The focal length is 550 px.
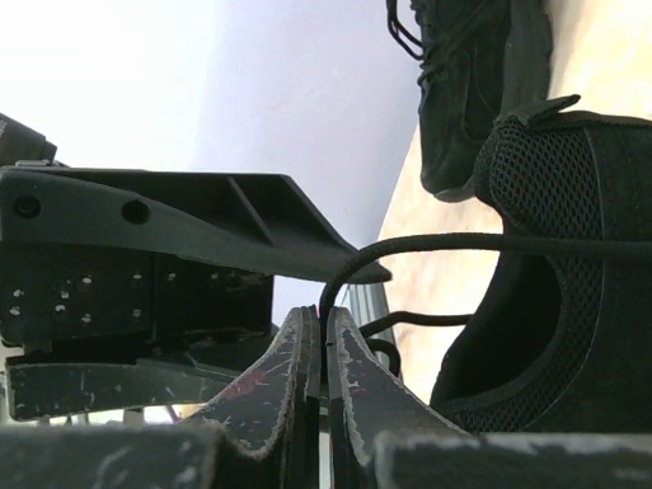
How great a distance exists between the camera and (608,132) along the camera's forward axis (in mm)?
134

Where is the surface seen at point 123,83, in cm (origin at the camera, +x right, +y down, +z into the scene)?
(-27.6, -22.1, 75.5)

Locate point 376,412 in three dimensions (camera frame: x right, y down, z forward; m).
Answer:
(0.007, 0.024, 0.079)

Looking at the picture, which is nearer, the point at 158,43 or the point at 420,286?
the point at 420,286

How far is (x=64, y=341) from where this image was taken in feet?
0.625

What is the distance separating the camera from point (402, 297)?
1.984 feet

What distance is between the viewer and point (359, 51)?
0.736 metres

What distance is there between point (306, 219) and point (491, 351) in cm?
7.8

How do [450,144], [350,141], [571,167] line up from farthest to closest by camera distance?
[350,141] → [450,144] → [571,167]

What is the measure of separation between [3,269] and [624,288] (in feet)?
0.594

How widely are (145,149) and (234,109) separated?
0.470 feet

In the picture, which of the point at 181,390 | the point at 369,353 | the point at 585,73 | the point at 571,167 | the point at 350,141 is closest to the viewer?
the point at 369,353

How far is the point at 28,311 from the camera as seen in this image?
0.602 feet

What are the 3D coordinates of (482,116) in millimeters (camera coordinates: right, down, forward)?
(108, -89, 377)

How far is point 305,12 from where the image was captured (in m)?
0.714

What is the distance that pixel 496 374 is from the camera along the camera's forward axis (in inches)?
7.22

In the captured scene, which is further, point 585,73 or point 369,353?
point 585,73

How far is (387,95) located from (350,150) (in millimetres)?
93

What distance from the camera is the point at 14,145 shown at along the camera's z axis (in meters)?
0.248

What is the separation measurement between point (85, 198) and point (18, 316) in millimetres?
49

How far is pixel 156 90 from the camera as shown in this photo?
0.759 metres

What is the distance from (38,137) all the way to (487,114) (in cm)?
27.6

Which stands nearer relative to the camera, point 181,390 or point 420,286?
point 181,390
